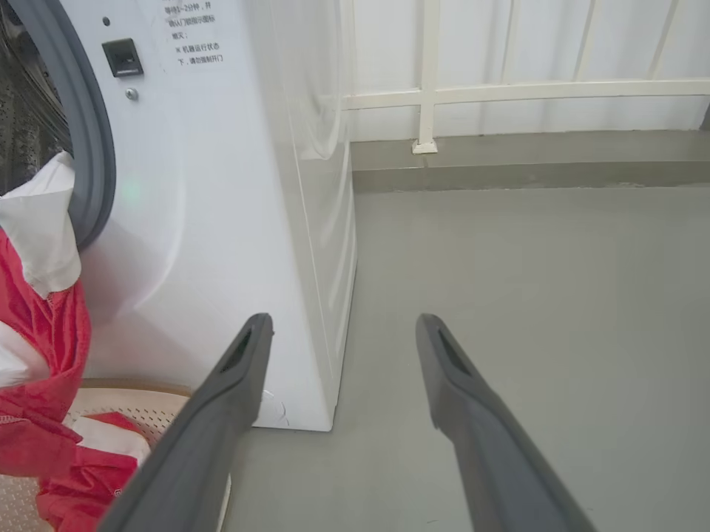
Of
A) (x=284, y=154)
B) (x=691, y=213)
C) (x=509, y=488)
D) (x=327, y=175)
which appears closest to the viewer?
(x=509, y=488)

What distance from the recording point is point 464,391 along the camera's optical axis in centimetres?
8.1

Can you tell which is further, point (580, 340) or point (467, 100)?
point (467, 100)

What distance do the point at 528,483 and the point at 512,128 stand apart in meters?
1.374

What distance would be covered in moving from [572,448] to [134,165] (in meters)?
0.593

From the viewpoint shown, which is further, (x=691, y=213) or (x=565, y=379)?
(x=691, y=213)

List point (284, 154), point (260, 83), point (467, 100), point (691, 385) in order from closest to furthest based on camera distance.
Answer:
point (260, 83)
point (284, 154)
point (691, 385)
point (467, 100)

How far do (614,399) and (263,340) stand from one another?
61.3cm

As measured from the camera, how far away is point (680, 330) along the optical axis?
0.622 meters

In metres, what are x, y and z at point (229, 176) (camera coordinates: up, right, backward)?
(0.067, -0.094, -0.270)

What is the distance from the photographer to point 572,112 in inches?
48.11

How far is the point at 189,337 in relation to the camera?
0.380 m

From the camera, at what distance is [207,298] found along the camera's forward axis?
34.4 centimetres

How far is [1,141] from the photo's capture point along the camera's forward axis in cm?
54.3

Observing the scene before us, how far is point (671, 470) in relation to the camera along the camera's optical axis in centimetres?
44.1

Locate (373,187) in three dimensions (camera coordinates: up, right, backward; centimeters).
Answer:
(23.5, 5.0, -111.9)

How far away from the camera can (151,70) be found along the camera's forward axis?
0.247 meters

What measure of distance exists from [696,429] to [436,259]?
1.654 feet

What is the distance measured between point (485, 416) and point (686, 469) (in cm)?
57.6

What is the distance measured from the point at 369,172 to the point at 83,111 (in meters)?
0.881

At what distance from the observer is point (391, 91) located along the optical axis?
1.159m

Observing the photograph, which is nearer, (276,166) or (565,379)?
(276,166)

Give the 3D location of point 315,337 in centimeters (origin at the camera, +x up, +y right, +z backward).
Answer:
(-7.7, -4.4, -38.6)
